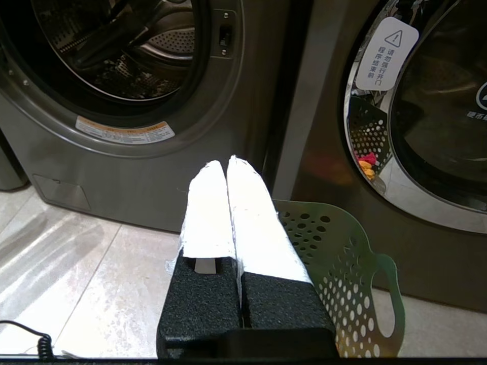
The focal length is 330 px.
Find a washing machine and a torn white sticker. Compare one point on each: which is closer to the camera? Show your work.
Washing machine: pixel (401, 152), depth ≈ 53.5 cm
Torn white sticker: pixel (393, 39), depth ≈ 42.6 cm
Compare the depths: 42.6 < 53.5
Answer: torn white sticker
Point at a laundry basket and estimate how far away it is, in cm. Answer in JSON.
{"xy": [326, 233], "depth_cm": 67.3}
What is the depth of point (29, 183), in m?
1.128
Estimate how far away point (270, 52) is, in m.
0.539
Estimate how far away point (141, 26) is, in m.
1.119
